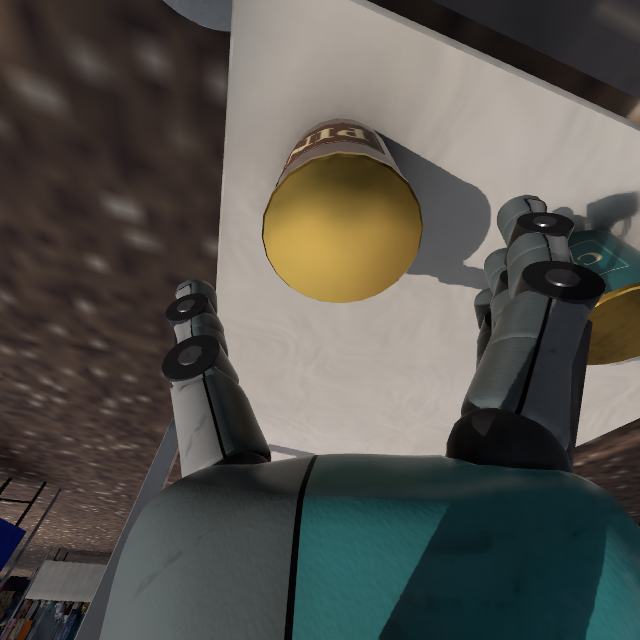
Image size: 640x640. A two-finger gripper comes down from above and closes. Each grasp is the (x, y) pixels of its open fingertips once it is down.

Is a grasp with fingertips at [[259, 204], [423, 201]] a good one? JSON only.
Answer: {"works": true}

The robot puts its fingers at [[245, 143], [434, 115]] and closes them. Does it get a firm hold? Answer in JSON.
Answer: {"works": false, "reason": "slips"}

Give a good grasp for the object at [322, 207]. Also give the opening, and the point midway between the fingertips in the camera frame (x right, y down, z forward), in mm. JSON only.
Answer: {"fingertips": [[262, 220], [421, 205]], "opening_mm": 90, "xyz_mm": [11, -60, 161]}

